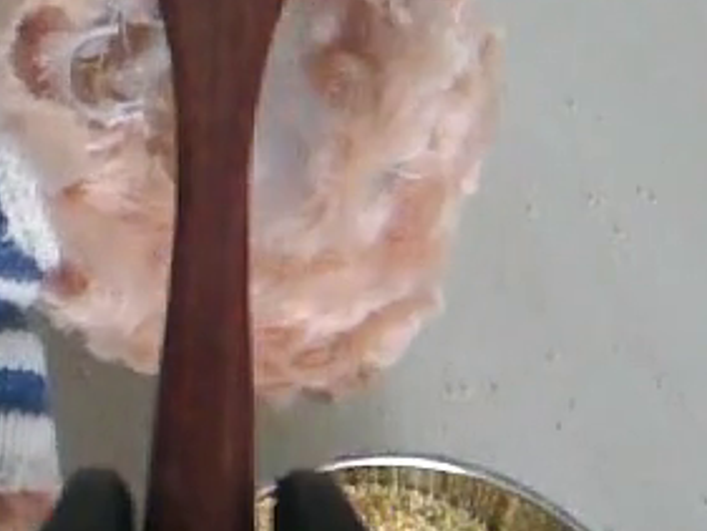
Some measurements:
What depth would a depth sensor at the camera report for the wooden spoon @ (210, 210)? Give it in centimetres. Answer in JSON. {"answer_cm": 12}
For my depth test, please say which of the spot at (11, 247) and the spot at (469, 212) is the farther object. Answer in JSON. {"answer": "spot at (469, 212)"}
